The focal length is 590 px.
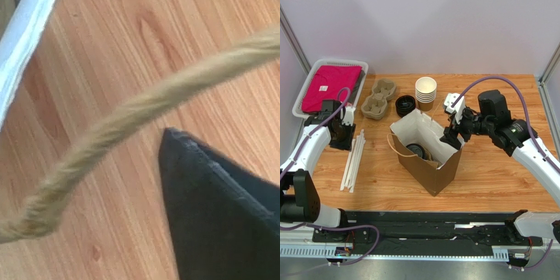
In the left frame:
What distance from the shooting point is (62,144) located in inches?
16.04

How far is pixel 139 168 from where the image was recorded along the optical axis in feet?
1.393

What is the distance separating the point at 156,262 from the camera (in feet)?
1.387

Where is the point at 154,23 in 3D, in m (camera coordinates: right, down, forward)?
(0.010, -0.085, 0.438)

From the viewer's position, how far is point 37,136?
1.320 feet

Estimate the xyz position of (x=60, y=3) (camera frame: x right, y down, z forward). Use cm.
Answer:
(-5.6, -9.8, 41.7)

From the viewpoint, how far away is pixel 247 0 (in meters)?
0.465

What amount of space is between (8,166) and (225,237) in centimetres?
30.3

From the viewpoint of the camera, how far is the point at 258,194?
4.19 inches

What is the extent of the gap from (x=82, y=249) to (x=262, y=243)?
323 mm

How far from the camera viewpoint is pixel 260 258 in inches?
3.72

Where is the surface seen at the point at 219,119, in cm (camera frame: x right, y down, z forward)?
(5.4, -1.5, 44.7)

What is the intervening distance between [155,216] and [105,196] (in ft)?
0.124

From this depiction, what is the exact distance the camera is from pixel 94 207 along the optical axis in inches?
16.20

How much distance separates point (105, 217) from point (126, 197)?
0.020 meters

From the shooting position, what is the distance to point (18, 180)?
0.395 metres
